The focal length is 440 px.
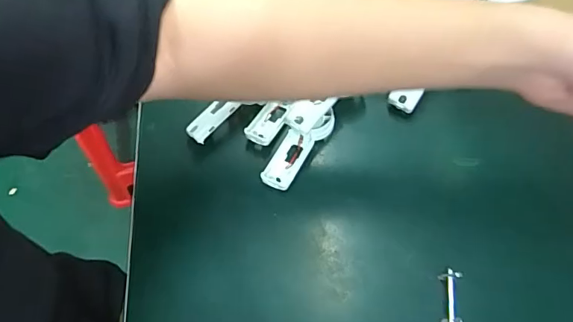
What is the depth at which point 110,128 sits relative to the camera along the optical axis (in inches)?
51.66

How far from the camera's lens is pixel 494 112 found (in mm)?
396

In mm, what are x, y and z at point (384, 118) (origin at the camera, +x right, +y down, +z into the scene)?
(92, -40, 416)

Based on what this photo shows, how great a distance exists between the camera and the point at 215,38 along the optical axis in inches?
10.68

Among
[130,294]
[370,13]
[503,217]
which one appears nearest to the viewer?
[370,13]

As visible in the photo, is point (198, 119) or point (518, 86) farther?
point (198, 119)

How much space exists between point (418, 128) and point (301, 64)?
183 millimetres

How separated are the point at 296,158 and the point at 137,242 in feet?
0.524

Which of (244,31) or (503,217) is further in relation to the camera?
(503,217)

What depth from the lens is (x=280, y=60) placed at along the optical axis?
0.275 m

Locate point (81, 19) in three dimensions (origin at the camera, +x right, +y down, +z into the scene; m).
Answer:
(-0.102, -0.071, 0.221)

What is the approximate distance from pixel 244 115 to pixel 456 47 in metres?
0.207

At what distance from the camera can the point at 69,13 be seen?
217mm

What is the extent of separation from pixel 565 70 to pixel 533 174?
0.178 meters

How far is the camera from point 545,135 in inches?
15.70

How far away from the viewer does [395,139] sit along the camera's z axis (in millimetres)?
420

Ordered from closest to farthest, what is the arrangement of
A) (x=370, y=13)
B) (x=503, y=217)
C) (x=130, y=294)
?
1. (x=370, y=13)
2. (x=130, y=294)
3. (x=503, y=217)

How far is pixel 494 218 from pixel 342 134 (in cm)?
16.7

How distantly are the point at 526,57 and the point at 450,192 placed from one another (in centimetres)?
18.5

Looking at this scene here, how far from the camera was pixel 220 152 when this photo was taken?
410mm

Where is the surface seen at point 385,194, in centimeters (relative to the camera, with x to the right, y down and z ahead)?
(9.6, 3.3, 42.9)

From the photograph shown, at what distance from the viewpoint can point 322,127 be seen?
0.391 m

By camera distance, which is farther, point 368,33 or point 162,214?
point 162,214
